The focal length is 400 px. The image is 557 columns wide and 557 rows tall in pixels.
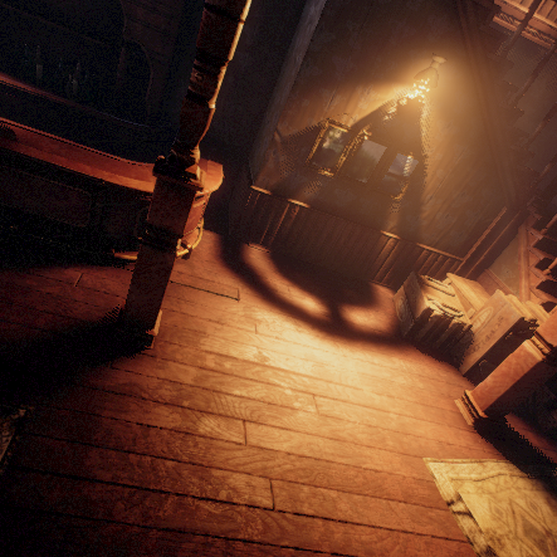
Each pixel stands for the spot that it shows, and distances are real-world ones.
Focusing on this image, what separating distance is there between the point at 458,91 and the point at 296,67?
2051 millimetres

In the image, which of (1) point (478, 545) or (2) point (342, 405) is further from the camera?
(2) point (342, 405)

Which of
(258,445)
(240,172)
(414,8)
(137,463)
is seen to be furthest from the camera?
(240,172)

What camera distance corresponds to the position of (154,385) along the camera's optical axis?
329 centimetres

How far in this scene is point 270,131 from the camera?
570cm

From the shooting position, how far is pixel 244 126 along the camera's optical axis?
6.61 metres

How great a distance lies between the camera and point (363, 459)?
11.9 ft

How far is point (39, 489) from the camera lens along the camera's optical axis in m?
2.25

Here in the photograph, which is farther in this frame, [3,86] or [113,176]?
[3,86]

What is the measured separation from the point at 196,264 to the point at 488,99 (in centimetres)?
421

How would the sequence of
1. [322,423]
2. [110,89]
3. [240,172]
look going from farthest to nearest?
[240,172], [110,89], [322,423]

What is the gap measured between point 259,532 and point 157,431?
102 centimetres

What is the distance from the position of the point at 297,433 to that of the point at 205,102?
9.01 ft

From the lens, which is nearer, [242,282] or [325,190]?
[242,282]

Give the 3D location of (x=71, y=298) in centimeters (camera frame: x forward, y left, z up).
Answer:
(370, 203, -20)

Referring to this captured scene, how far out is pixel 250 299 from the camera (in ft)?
16.4

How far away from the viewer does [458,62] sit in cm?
534

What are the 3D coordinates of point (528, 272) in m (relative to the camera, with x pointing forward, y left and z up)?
(6.25, -3.51, 0.06)

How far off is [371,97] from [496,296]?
3001mm

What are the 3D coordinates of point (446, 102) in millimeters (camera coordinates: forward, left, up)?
(5576, -2087, 2209)

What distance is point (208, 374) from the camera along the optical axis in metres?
3.66

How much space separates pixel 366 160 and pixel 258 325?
2815mm

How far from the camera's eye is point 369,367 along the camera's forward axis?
4.85 metres
